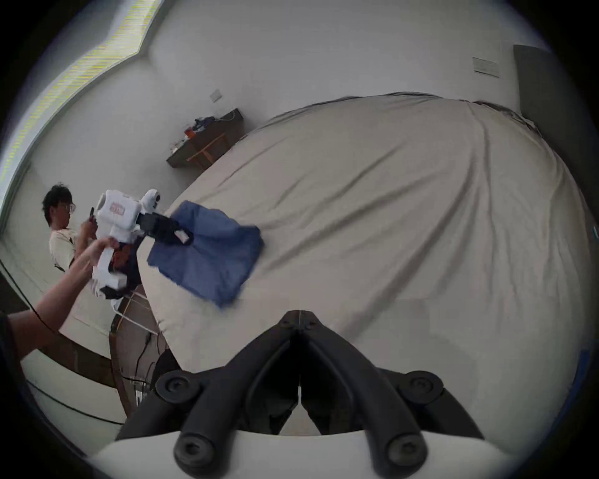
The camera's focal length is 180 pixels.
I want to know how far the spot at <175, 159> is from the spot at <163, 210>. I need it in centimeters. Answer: 67.9 cm
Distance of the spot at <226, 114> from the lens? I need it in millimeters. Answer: 1284 mm
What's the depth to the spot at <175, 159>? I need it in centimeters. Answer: 151.3 cm
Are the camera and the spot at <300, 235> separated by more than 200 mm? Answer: yes
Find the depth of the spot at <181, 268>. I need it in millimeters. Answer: 305 mm
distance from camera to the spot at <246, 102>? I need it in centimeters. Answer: 126.9 cm
